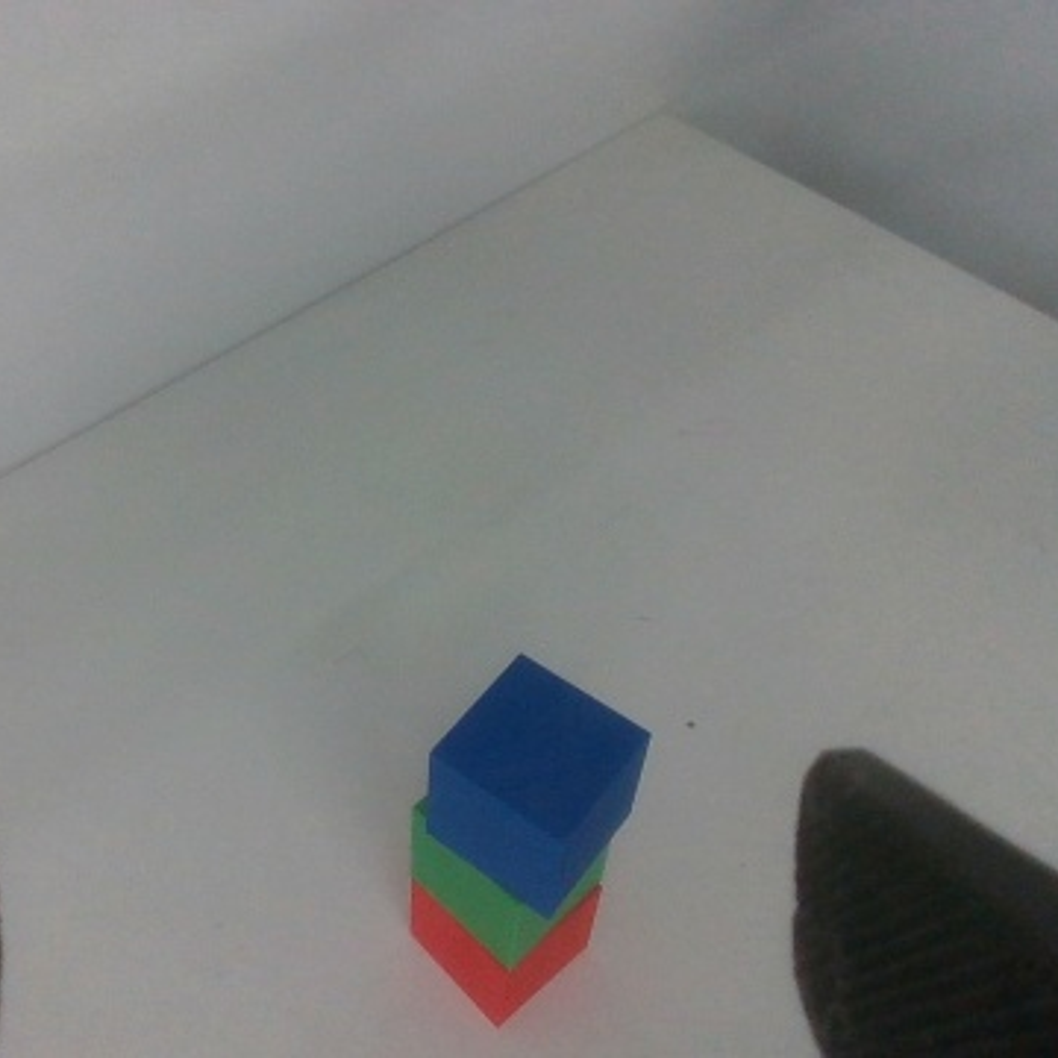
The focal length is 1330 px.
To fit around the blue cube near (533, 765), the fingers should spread six centimetres.
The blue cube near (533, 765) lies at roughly forty centimetres from the camera.
